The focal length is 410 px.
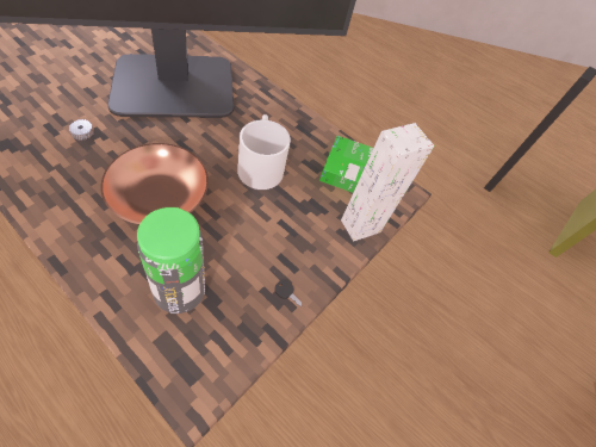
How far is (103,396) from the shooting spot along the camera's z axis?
125.7 centimetres

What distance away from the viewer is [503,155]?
7.146ft

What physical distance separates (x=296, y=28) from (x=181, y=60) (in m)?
0.209

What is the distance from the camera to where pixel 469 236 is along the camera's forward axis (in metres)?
1.848

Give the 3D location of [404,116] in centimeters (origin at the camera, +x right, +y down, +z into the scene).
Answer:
(57.5, -58.5, 223.3)

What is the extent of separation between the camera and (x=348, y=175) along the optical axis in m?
0.643

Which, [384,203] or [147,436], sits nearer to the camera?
[384,203]

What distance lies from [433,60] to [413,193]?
2.225m

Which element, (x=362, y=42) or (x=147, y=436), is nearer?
(x=147, y=436)

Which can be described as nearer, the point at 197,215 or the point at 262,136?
the point at 197,215

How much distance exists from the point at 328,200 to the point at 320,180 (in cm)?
4.0

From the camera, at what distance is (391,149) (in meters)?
0.467

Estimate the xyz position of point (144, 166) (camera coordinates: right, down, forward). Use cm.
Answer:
(-23.9, -8.9, 61.2)

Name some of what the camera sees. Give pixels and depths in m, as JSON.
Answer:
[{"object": "jar", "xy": [173, 259], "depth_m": 0.391}, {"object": "gear", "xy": [81, 130], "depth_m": 0.627}, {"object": "mug", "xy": [265, 143], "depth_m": 0.651}]

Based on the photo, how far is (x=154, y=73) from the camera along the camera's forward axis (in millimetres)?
733

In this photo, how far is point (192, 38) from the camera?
82.5cm

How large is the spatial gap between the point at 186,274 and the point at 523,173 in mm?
2133

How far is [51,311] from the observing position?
136.4cm
